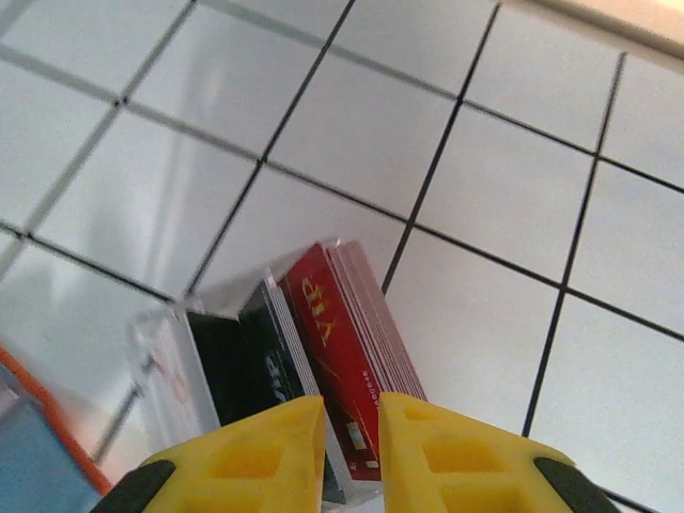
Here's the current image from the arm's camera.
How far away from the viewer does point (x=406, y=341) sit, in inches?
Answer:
roughly 9.3 in
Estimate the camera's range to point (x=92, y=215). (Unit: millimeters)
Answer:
roughly 244 mm
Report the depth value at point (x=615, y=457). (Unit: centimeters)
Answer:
roughly 22.6 cm
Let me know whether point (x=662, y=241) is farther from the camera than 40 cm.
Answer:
no
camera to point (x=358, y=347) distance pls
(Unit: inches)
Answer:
roughly 6.2 in
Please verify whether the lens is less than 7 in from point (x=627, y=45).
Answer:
no
